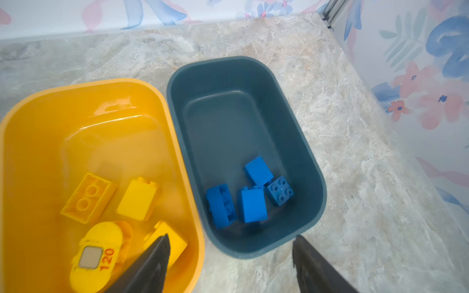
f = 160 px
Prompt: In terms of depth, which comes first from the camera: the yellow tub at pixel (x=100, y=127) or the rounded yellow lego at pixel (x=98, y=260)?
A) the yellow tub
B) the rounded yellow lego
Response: B

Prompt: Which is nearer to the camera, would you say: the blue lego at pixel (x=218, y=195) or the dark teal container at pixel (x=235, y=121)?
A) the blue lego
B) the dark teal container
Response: A

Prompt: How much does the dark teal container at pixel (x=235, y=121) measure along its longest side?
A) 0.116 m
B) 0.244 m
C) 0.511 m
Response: B

